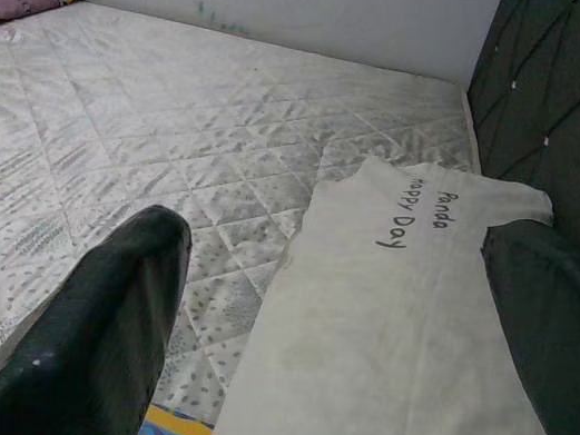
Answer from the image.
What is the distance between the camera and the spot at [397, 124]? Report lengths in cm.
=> Roughly 109cm.
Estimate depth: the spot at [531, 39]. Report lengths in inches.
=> Roughly 33in.
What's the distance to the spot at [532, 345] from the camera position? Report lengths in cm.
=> Roughly 8cm.
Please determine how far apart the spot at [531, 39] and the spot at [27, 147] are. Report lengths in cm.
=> Roughly 95cm.
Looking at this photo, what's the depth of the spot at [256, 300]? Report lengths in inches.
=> Roughly 24in.
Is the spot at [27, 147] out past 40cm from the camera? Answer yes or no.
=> Yes.
